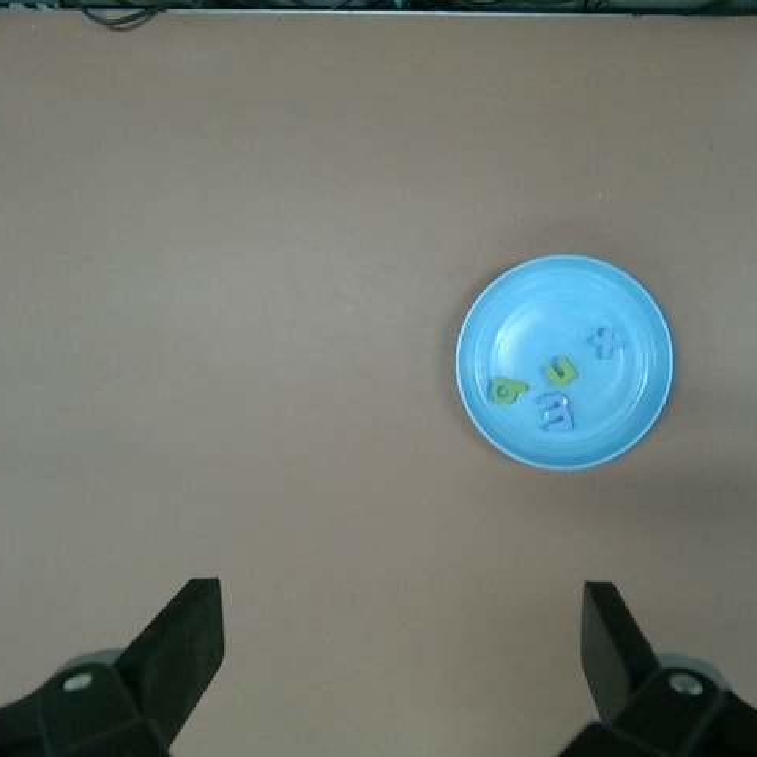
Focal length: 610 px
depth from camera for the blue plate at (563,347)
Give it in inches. 23.2 inches.
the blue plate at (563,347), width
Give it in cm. 20.1 centimetres.
